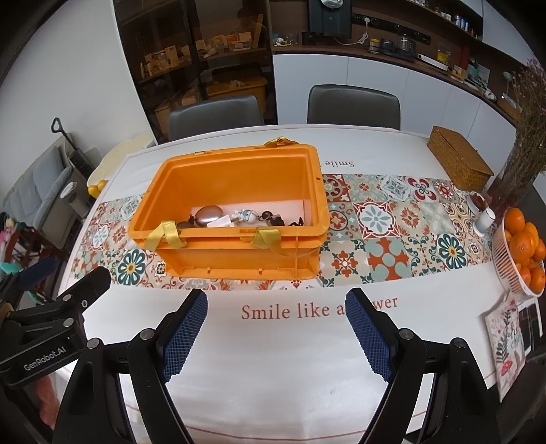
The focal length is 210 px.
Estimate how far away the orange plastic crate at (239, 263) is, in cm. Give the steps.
Real size ≈ 23.3 cm
Edge pixels: (229, 148), (229, 279)
Size in the image = 279 - 148 = 131 px
Depth = focal length * real size / size in the image = 210 * 23.3 / 131 = 37.4 cm
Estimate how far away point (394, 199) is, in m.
0.451
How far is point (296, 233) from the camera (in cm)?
24.2
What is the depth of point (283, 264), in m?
0.339
